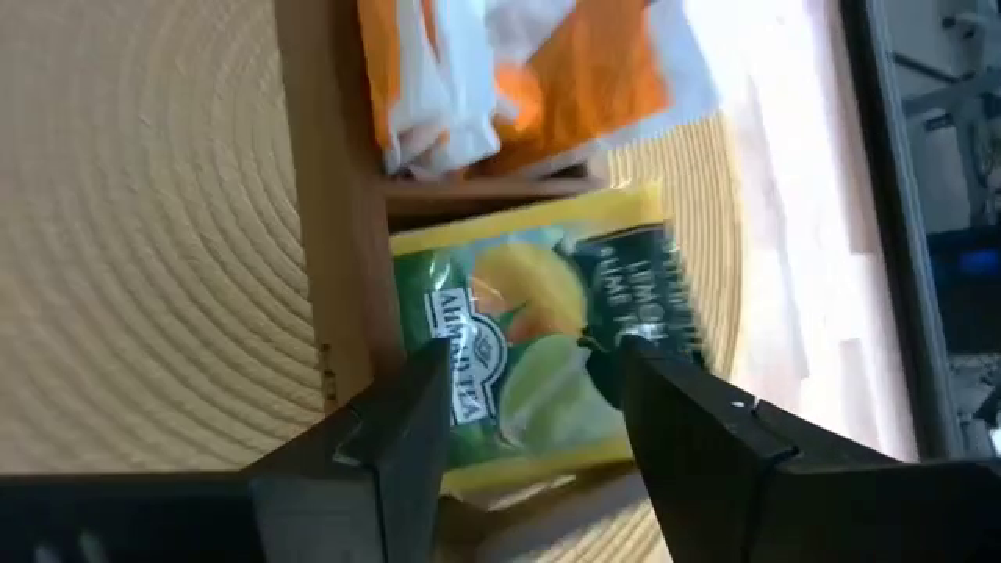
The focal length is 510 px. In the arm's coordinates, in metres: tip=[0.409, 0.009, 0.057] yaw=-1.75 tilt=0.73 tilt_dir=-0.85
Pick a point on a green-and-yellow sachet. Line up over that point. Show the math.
Green-and-yellow sachet: pixel (540, 363)
Spot straight below the gripper: (529, 368)
Offset right in the picture ~ 0.003 m
Offset up in the picture ~ 0.002 m
Picture right, in the arm's axes = (cos(yaw), sin(yaw)) = (cos(-1.75), sin(-1.75)) = (-0.178, -0.984)
Picture up, in the arm's axes = (-sin(yaw), cos(yaw)) = (0.984, -0.178)
Move = offset right * picture right + offset up * picture up = 0.003 * (-0.178, -0.984) + 0.002 * (0.984, -0.178) = (0.001, -0.003) m
Goal = tip + move = (0.409, 0.009) + (0.001, -0.003) = (0.410, 0.006) m
Length of the move = sqrt(0.001**2 + (-0.003)**2) = 0.003 m
Lined up before the move (within 0.02 m)? 0.003 < 0.02, so yes
